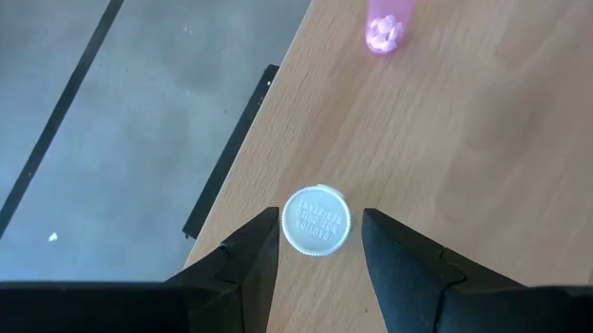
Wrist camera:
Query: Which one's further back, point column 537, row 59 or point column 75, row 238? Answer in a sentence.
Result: Point column 75, row 238, it's more distant.
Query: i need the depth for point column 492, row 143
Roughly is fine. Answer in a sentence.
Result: Its depth is about 16 cm.
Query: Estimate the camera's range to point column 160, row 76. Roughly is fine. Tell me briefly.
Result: 135 cm or so.
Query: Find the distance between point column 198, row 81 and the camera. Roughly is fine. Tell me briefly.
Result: Roughly 131 cm.
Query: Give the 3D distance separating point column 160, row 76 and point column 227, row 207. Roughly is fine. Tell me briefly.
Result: 136 cm
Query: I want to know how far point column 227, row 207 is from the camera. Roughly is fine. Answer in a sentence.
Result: I'd estimate 18 cm.
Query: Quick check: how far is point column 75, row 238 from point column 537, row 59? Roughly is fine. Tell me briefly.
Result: About 160 cm, straight-line.
